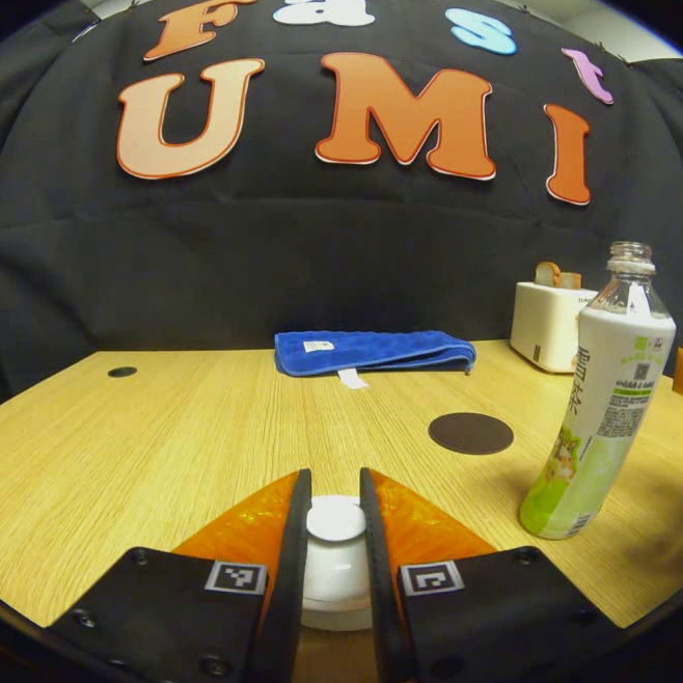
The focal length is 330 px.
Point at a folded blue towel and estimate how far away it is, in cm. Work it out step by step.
Pixel: (375, 351)
Opposite edges: (274, 354), (475, 354)
Apparent size = 475 - 274 = 201 px
Actual size ≈ 32.8 cm
Distance from the camera = focal length × actual size / apparent size = 330 × 32.8 / 201 = 53.9 cm
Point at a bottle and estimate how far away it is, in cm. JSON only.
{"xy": [607, 402], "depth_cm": 11.3}
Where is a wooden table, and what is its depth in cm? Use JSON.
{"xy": [135, 443], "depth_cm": 27.8}
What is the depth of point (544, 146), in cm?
45.2
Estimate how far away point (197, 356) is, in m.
0.577
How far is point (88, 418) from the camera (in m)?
0.309
